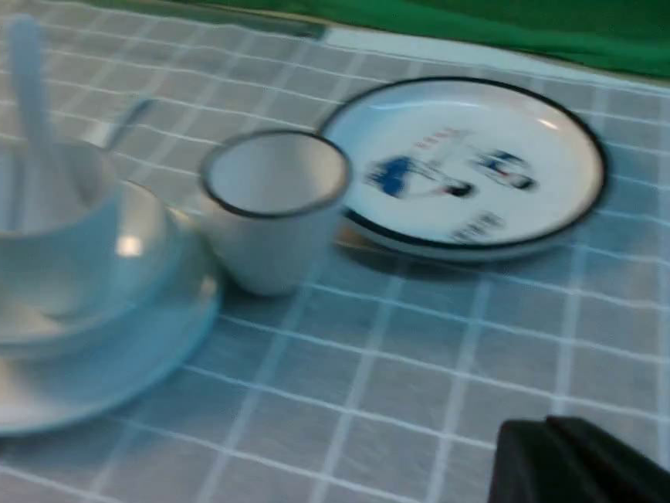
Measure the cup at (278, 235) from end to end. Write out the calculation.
Actual size ≈ 8.9 cm
Edge pixels: (273, 130), (282, 294)
Apparent size = √((282 − 273)² + (294 − 130)²) = 164 px
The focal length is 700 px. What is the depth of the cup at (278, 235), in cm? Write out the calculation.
Depth = focal length × actual size / apparent size = 700 × 8.9 / 164 = 38.0 cm
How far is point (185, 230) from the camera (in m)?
0.409
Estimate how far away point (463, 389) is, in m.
0.354
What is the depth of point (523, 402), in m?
0.348
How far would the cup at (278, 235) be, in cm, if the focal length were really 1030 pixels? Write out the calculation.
Depth = focal length × actual size / apparent size = 1030 × 8.9 / 164 = 55.9 cm
